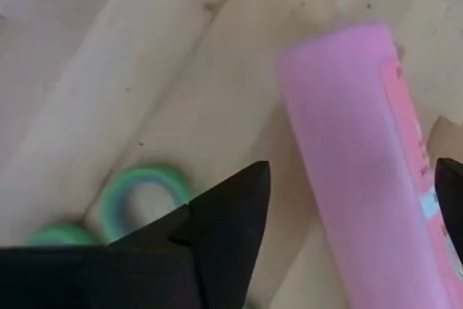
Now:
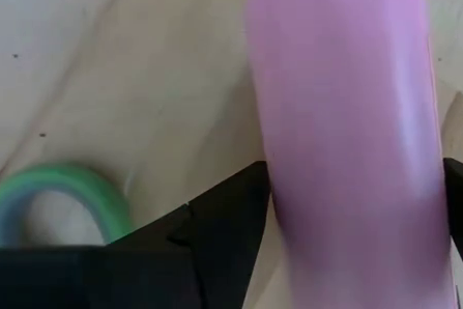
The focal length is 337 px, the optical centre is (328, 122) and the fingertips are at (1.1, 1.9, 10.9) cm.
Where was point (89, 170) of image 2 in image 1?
[174, 168]
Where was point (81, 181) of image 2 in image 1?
[168, 176]
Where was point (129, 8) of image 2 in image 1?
[203, 57]
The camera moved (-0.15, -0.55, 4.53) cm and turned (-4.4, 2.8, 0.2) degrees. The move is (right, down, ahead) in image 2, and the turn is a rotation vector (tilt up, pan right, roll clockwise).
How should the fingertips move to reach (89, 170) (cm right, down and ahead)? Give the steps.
Same point in image 1: (174, 168)
Lens distortion: small
Corrected for the turn = (174, 168) rotated by (4.4, -2.8, -0.2) degrees = (155, 143)
Shift in x = 155 - 89 = 66 px
Pixels from centre = 155 - 328 = -173 px
Depth = (focal length * move right - pixels from centre * move ahead) / shift = (337 * (-0.15) - (-173) * 4.53) / 66 = (-50.55 - (-783.69)) / 66 = 733.14 / 66 = 11.1 cm
Right of the camera = (x - centre x) * depth / focal length = (89 - 328) * 11.1 / 337 = -7.9 cm
Down from the camera = (y - centre y) * depth / focal length = (170 - 122) * 11.1 / 337 = 1.6 cm
Offset = (right, down, depth) - fingertips = (-7.9, 1.6, 11.1) - (1.1, 1.9, 10.9) = (-9.0, -0.3, 0.2) cm
Would closing now pinch that exact spot? no
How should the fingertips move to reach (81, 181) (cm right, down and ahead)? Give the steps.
Same point in image 1: (168, 176)
Lens distortion: small
Corrected for the turn = (168, 176) rotated by (4.4, -2.8, -0.2) degrees = (149, 151)
Shift in x = 149 - 81 = 68 px
Pixels from centre = 149 - 328 = -179 px
Depth = (focal length * move right - pixels from centre * move ahead) / shift = (337 * (-0.15) - (-179) * 4.53) / 68 = (-50.55 - (-810.87)) / 68 = 760.32 / 68 = 11.2 cm
Right of the camera = (x - centre x) * depth / focal length = (81 - 328) * 11.2 / 337 = -8.2 cm
Down from the camera = (y - centre y) * depth / focal length = (181 - 122) * 11.2 / 337 = 2.0 cm
Offset = (right, down, depth) - fingertips = (-8.2, 2.0, 11.2) - (1.1, 1.9, 10.9) = (-9.3, 0.1, 0.3) cm
Would closing now pinch that exact spot? no
